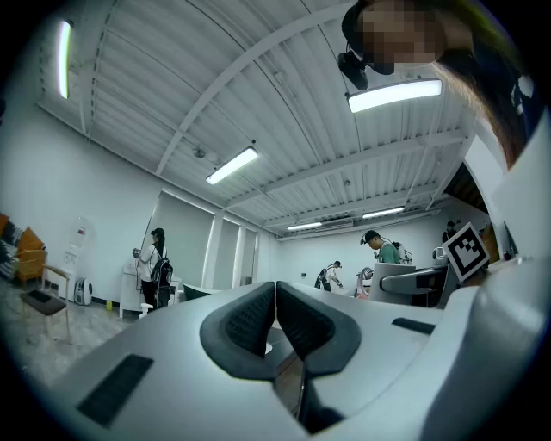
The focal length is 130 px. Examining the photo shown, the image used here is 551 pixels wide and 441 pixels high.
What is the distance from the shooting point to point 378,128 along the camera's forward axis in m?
1.527

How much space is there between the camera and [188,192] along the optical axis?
126.41 inches

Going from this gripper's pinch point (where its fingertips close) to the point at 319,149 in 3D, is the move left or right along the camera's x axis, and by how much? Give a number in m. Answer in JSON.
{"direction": "right", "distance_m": 0.779}

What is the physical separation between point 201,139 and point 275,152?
1.345m

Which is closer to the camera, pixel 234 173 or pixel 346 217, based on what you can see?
pixel 234 173

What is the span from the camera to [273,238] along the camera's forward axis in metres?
6.209

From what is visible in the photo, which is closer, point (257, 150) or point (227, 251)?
point (257, 150)

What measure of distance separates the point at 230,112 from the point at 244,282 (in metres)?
5.010

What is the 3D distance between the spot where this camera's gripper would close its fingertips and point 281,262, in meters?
6.200

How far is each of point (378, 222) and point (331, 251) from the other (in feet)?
7.135

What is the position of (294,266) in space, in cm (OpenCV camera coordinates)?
(81.4, 211.7, 562.9)

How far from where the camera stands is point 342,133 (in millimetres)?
1745

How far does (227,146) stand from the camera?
2098mm

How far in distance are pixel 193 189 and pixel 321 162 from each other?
319.1 cm

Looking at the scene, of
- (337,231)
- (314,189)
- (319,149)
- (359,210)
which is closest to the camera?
(319,149)

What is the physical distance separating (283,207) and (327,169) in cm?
207.2

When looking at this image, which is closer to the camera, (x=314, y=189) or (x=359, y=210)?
(x=314, y=189)

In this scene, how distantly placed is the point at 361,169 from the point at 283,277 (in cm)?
522.4

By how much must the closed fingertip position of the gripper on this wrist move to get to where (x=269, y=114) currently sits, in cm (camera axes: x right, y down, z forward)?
(-10.6, -156.4, 145.0)

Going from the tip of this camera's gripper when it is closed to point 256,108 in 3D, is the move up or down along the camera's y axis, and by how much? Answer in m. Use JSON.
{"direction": "up", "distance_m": 1.608}

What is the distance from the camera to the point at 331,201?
12.369 ft

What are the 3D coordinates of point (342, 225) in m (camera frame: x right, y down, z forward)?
(2.393, 0.203, 4.396)

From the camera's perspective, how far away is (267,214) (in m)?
4.845

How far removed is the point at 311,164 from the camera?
2466 millimetres

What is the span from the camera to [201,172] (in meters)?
2.702

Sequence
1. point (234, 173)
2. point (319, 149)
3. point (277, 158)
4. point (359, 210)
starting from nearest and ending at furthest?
point (319, 149) < point (277, 158) < point (234, 173) < point (359, 210)

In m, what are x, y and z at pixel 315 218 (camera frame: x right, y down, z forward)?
(1.494, -0.049, 4.782)
